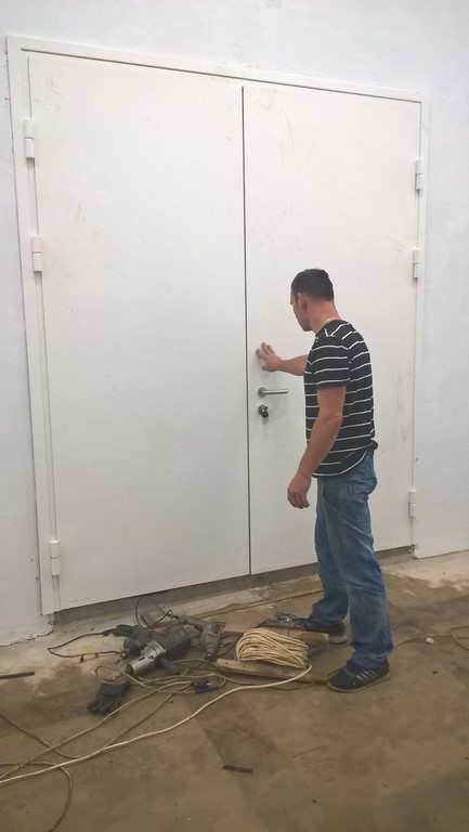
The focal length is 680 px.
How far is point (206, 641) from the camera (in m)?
3.117
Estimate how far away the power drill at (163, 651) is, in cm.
300.0
